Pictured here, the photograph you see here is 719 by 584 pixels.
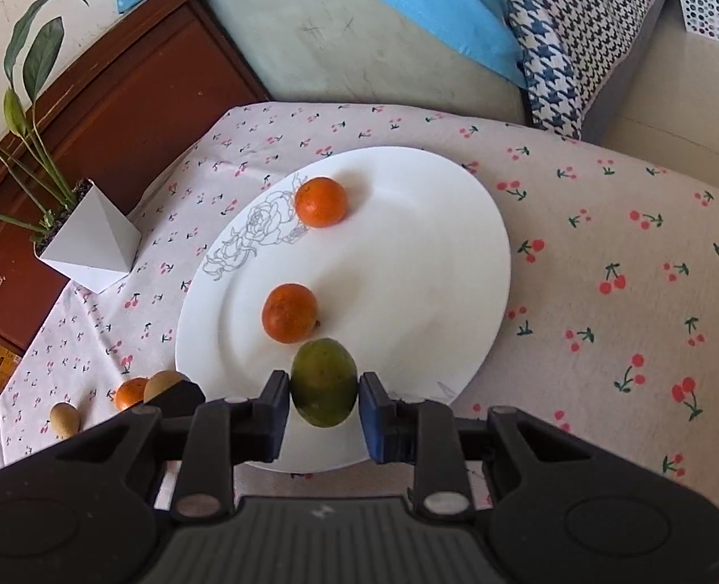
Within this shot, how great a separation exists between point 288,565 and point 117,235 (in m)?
0.387

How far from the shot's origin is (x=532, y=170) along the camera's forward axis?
22.5cm

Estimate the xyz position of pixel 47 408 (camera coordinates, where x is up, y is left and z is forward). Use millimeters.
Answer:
(-114, 291, 309)

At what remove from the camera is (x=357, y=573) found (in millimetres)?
45

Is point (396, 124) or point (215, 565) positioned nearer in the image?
point (215, 565)

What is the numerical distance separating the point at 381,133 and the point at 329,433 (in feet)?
0.715

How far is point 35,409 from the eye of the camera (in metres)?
0.317

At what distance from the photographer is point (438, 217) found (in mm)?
227

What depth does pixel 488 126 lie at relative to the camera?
25.7 cm

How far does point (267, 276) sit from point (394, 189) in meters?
0.097

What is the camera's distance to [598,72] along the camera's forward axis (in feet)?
1.440

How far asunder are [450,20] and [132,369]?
13.61 inches

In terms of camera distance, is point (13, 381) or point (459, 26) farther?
point (13, 381)

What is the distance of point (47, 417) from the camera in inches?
11.85

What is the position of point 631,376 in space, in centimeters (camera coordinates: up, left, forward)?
(-3.6, -11.7, 15.1)

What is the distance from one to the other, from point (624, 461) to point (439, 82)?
12.42 inches

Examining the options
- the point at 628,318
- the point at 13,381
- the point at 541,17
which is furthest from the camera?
the point at 13,381

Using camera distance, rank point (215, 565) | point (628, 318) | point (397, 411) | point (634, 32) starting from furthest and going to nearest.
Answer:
point (634, 32) → point (628, 318) → point (397, 411) → point (215, 565)

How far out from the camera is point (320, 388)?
5.47 inches

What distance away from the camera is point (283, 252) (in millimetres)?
270

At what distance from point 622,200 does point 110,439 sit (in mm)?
240

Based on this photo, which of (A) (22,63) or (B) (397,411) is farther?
(A) (22,63)

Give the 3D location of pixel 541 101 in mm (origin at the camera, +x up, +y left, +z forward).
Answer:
(165, -164, 322)
